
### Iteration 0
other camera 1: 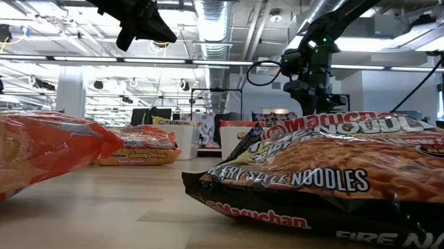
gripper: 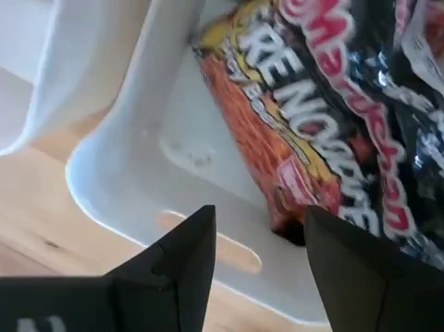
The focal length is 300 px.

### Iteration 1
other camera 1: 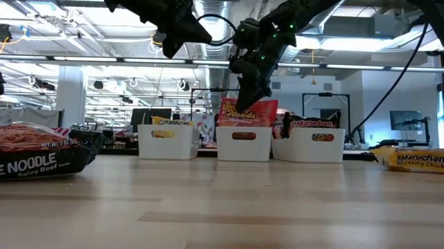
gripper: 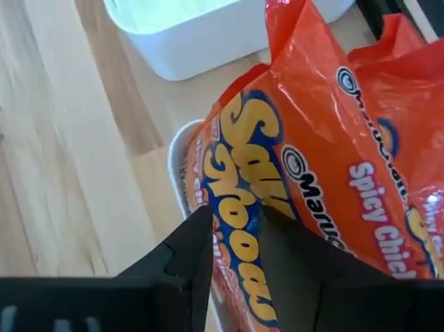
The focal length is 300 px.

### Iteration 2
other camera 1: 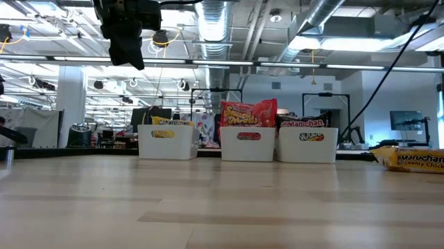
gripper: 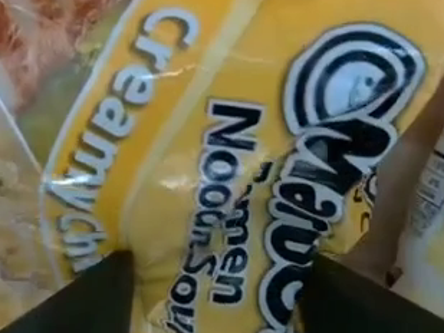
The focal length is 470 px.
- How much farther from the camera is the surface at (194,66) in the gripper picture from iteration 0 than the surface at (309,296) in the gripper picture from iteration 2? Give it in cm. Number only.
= 8.8
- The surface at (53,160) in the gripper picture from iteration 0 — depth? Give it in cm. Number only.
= 22.2
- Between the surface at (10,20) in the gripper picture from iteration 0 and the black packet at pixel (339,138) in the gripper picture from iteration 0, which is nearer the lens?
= black packet at pixel (339,138) in the gripper picture from iteration 0
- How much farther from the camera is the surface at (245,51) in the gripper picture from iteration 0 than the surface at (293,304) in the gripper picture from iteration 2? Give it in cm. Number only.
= 3.4
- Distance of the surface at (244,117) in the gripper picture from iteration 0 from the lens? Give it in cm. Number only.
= 14.0
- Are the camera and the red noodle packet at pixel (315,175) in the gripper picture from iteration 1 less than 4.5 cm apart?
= No
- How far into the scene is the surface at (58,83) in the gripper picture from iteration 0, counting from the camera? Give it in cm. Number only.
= 11.7
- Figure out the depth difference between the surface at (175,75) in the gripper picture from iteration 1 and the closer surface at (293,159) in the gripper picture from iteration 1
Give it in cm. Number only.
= 14.8
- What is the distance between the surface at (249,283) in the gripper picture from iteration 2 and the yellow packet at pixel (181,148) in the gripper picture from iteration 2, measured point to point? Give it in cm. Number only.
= 2.8
